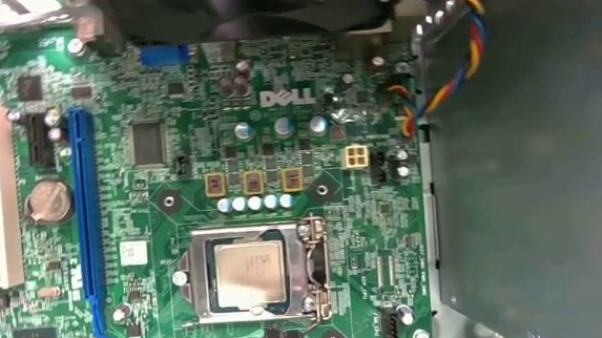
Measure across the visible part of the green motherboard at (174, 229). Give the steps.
Real size ≈ 20.1 cm
Edges: (21, 241), (424, 212)
Size in pixels = sqrt((424 - 21)^2 + (241 - 212)^2) = 404 px
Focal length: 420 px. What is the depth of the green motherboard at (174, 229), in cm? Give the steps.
Distance = focal length * real size / size in pixels = 420 * 20.1 / 404 = 20.9 cm
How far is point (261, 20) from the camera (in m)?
0.152
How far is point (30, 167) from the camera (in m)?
0.206
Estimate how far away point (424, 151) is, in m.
0.214
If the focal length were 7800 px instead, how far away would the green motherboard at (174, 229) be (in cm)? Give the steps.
Distance = focal length * real size / size in pixels = 7800 * 20.1 / 404 = 388.1 cm
